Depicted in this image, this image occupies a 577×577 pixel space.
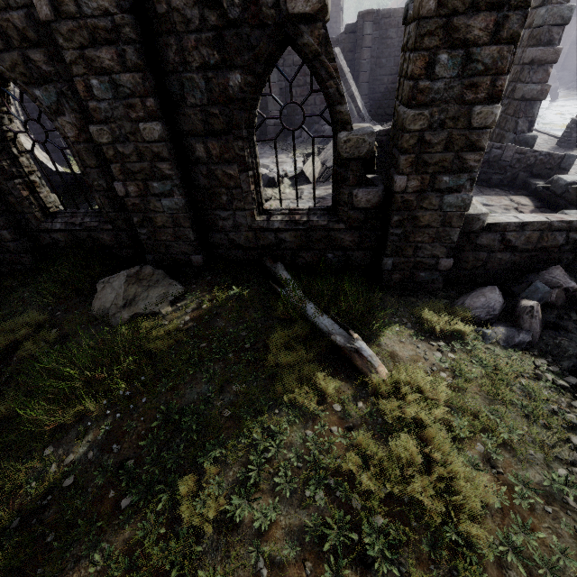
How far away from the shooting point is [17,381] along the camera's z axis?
4.89 meters

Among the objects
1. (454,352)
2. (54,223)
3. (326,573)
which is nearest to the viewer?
(326,573)

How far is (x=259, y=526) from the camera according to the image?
9.80 ft

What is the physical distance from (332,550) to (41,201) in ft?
29.1

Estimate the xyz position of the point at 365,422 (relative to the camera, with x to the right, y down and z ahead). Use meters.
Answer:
(1.01, 1.75, 3.77)

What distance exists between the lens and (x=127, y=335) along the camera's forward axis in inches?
194

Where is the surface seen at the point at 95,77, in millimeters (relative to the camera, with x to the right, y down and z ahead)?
(-3113, -3389, 4645)

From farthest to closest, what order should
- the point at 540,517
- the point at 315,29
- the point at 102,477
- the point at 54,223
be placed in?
the point at 54,223 > the point at 315,29 > the point at 102,477 > the point at 540,517

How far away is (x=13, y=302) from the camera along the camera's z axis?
6598 millimetres

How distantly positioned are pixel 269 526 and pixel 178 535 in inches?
36.1

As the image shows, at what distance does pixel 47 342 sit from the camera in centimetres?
550

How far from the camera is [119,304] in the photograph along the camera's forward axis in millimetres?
5633

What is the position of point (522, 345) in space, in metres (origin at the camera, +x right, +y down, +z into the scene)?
(4.07, 1.00, 5.02)

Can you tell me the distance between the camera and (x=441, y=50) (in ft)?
13.0

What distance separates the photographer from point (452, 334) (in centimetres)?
530

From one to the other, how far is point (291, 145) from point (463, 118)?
13.4 meters

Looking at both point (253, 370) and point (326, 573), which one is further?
point (253, 370)

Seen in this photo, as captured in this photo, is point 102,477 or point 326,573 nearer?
point 326,573

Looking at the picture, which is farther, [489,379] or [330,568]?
[489,379]

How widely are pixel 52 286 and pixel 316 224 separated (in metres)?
5.83

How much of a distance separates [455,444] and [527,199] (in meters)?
8.73

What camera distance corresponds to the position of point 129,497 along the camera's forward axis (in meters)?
3.31

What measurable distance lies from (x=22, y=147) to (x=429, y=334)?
9.61 metres
